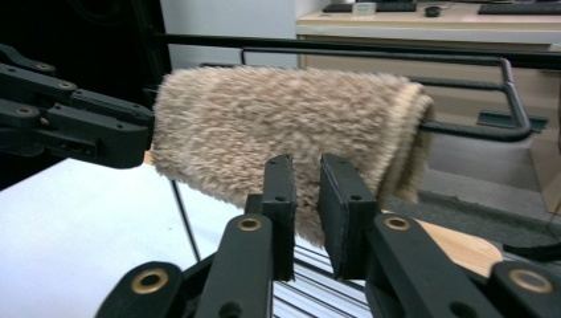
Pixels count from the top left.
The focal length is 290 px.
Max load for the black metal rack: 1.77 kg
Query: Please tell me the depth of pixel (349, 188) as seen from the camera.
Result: ~7.8 centimetres
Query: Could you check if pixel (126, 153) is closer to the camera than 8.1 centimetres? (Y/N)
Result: N
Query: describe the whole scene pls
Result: A black two-fingered gripper points at a fluffy beige cloth draped over a black metal rack. Another black mechanical part reaches in from the left, above a white surface. Behind the rack is a desk with dark items on top and a grey floor below.
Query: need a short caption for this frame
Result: Gripper facing a fluffy cloth on a rack
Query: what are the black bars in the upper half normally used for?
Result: Bars like these are normally used for hanging or holding things, as on a rack.
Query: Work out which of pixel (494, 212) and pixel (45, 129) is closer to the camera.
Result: Pixel (45, 129)
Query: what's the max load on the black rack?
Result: 1.77 kg
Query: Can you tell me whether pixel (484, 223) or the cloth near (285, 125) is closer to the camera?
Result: The cloth near (285, 125)
